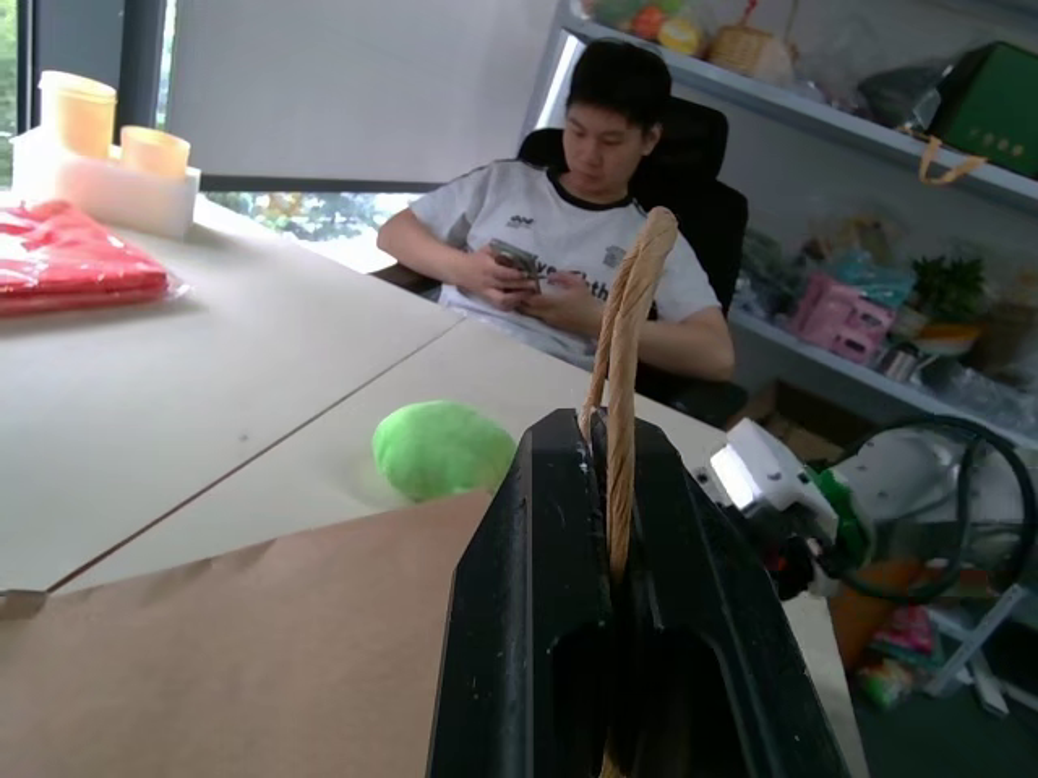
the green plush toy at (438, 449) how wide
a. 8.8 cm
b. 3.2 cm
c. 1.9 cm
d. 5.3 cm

a

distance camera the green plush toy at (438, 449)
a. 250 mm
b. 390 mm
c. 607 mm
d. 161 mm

b

